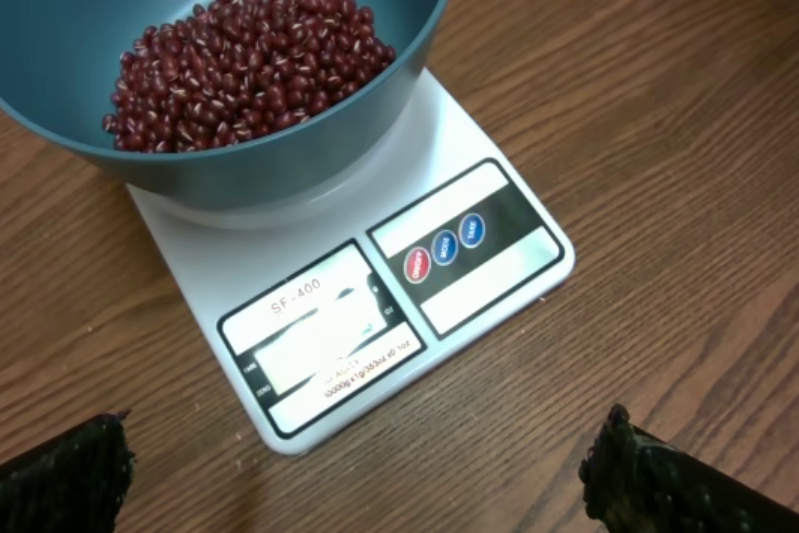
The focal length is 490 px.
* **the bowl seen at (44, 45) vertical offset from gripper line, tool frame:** 6.9 cm up.
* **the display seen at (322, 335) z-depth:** 19.8 cm.
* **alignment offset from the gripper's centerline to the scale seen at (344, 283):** 0.9 cm left, 2.2 cm down.
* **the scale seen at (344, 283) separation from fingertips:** 11.3 cm.
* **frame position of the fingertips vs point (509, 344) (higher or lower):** Lower.
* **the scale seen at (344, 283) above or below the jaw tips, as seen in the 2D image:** Above.
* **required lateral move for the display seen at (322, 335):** Left.
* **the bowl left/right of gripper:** Left.
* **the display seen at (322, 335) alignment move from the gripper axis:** 1.8 cm left, 3.8 cm down.
